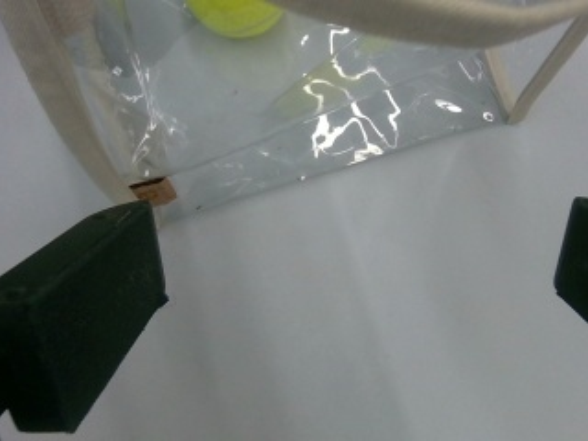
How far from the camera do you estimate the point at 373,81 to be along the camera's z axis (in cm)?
26.0

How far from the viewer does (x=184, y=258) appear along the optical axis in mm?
250

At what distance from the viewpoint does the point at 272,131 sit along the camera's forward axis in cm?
25.8

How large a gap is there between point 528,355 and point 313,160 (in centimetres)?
17.8

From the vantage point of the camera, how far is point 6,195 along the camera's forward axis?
26.2 cm

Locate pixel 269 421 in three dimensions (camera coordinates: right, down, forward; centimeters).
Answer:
(-1.4, 11.7, 23.3)

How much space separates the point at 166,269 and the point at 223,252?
0.04 meters

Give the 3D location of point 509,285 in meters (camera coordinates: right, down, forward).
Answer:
(0.134, 0.041, 0.236)

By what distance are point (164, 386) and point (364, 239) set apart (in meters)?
0.15

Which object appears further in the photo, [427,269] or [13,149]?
[13,149]

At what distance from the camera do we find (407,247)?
0.24m

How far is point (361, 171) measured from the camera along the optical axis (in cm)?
25.2

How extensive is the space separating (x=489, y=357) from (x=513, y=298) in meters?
0.04

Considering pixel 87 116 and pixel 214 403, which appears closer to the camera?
pixel 87 116

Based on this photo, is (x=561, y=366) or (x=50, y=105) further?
(x=561, y=366)

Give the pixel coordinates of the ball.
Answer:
(237, 13)

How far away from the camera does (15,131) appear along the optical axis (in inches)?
10.56

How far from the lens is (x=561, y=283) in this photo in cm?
8.3
